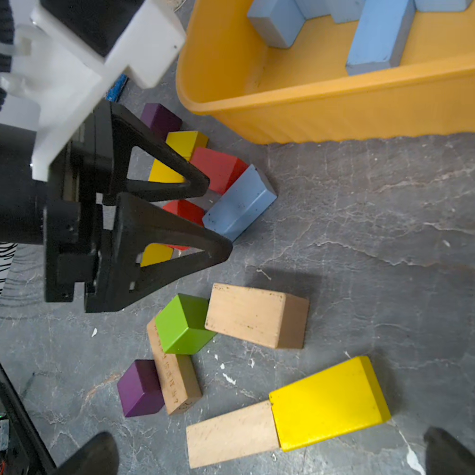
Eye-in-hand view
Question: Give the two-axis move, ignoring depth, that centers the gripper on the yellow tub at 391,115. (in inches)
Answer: 2.3 inches right, then 3.1 inches up

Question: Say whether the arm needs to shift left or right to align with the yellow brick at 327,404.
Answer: right

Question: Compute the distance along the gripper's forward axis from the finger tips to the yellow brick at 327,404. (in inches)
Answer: 2.1 inches

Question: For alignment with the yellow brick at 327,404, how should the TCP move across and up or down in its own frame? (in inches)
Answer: 1.1 inches right, then 1.8 inches down

